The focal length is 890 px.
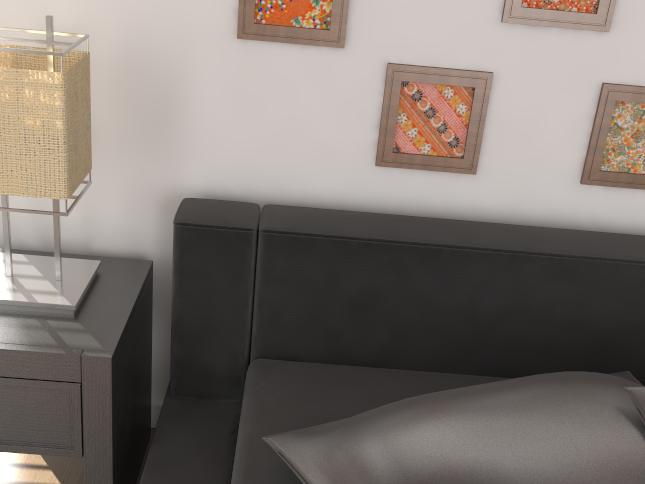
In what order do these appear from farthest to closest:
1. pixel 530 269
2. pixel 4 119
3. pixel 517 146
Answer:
1. pixel 517 146
2. pixel 530 269
3. pixel 4 119

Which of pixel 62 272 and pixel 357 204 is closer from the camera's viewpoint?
pixel 62 272

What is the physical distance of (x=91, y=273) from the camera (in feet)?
5.45

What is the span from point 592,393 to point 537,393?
9 cm

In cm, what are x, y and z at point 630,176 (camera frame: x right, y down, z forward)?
(61, -13, 177)

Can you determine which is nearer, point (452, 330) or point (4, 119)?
point (4, 119)

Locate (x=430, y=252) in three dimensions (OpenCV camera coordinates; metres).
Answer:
(0.20, 0.02, 1.63)

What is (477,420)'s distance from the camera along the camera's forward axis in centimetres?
128

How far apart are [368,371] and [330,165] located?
41cm

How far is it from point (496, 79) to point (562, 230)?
32 centimetres

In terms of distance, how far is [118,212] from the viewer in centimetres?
180

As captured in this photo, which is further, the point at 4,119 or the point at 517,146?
the point at 517,146

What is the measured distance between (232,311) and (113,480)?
0.38 m

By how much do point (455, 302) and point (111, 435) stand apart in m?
0.67

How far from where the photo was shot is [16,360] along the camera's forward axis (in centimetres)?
142

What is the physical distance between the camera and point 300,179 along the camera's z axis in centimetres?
178

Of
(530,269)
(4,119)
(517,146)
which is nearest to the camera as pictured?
(4,119)

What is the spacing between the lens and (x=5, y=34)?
65.6 inches

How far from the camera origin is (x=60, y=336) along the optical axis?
1470 millimetres

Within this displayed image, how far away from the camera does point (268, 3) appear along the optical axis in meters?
1.65

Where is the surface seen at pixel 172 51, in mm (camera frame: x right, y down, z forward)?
(-281, -356, 1681)

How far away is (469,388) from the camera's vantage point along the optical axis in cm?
139

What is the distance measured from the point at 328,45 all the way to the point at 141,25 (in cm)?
35
